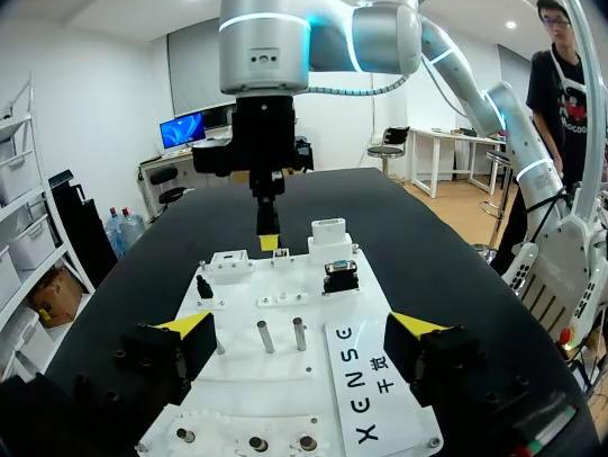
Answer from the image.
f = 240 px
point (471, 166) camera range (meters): 2.665
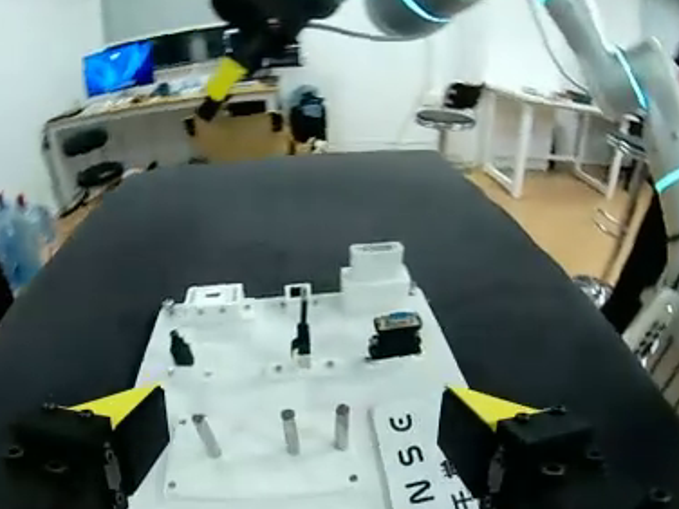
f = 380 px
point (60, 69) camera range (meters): 1.978
